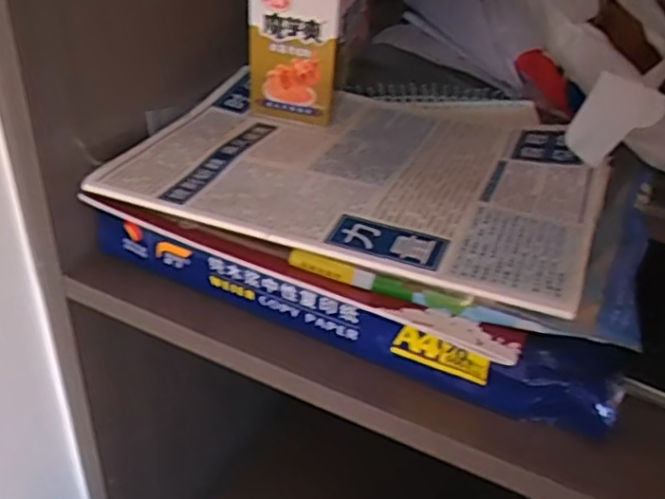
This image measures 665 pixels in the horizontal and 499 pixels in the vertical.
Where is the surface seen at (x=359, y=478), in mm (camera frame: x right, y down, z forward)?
(25, 213, 610)

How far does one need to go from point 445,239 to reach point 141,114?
9.42 inches

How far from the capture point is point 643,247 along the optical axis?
0.362 m

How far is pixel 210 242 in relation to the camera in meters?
0.385

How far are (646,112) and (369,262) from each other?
170 mm

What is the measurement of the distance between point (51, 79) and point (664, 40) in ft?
1.272

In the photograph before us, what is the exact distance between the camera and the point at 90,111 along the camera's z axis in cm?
41.8

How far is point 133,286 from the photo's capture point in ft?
1.393

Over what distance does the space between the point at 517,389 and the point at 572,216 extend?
11.0cm

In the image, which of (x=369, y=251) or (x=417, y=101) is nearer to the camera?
(x=369, y=251)

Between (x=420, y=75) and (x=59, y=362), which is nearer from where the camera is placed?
(x=59, y=362)

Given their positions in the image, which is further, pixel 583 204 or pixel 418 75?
pixel 418 75

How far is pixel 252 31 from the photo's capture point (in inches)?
17.72

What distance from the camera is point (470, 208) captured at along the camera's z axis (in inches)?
15.09

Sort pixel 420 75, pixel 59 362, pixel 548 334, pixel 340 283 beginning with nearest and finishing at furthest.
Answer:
pixel 548 334, pixel 340 283, pixel 59 362, pixel 420 75

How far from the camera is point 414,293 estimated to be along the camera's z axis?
0.347 meters

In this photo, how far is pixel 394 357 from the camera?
0.367 m

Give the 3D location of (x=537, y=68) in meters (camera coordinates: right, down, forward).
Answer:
(0.166, -0.146, 0.532)

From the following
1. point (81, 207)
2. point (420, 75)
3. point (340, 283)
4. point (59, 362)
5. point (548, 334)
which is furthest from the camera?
point (420, 75)

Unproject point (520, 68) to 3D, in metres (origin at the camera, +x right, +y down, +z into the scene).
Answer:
(0.157, -0.151, 0.548)

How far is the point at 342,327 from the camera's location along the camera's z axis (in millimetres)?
373

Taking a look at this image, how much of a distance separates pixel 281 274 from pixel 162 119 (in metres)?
0.175

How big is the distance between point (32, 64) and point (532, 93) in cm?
36.8
